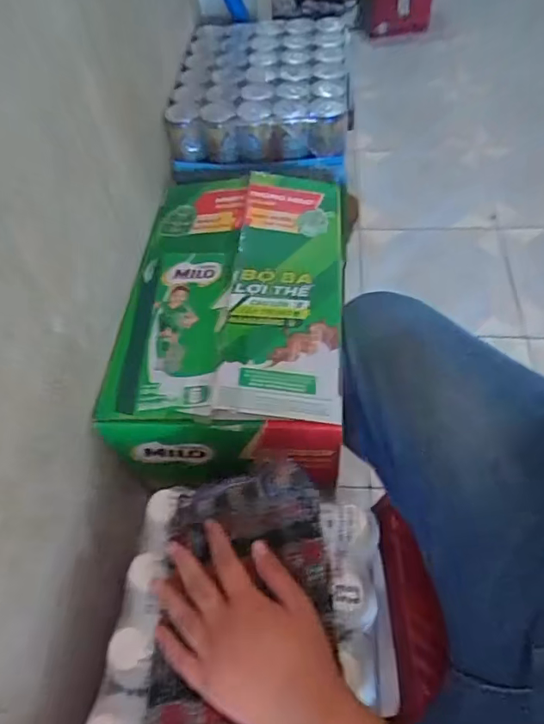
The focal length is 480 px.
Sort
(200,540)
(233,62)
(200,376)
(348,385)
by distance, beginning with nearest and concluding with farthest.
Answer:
(200,540) → (200,376) → (348,385) → (233,62)

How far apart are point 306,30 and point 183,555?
0.841 meters

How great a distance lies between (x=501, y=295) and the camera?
1423mm

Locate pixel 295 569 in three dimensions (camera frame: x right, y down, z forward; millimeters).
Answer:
(19, 169, 388)

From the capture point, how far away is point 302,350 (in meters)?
0.504

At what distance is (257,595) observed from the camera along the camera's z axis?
359 mm

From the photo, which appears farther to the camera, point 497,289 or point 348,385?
point 497,289

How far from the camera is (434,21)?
82.25 inches

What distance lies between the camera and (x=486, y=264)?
56.17 inches

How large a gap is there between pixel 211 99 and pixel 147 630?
0.689 m

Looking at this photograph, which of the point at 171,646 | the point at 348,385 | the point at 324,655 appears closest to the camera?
the point at 324,655

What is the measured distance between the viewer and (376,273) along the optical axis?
4.601ft

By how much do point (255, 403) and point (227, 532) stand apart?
12.3 cm

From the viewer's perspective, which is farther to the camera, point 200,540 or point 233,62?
point 233,62

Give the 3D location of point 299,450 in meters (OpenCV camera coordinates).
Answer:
(0.029, 0.094, 0.508)

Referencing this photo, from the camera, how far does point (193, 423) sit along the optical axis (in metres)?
0.475

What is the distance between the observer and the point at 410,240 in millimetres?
1430

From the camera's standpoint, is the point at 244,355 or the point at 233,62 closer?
the point at 244,355

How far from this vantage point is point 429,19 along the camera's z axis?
2.156 meters

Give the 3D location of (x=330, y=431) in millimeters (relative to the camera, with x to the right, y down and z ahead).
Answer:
(58, 69, 473)

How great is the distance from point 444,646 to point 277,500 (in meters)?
0.230

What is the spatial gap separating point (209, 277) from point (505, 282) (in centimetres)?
115.4

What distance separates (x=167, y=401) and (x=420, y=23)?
2.369 meters
